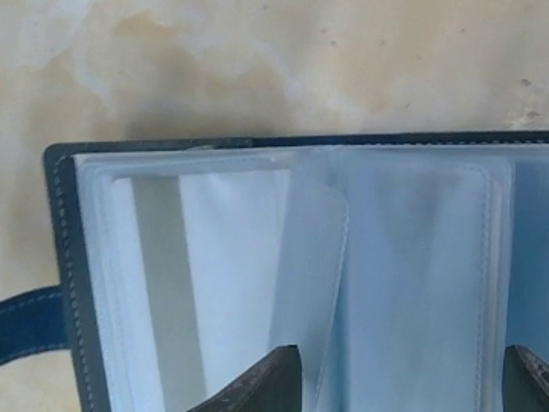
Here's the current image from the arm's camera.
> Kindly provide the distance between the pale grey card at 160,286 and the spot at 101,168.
Close to 3.5cm.
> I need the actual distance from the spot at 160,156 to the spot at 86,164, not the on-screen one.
They're about 2.0cm apart.
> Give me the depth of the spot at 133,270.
About 19.1cm from the camera.
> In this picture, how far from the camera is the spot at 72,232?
It's 19.3cm away.
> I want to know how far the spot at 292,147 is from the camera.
Around 18.5cm.
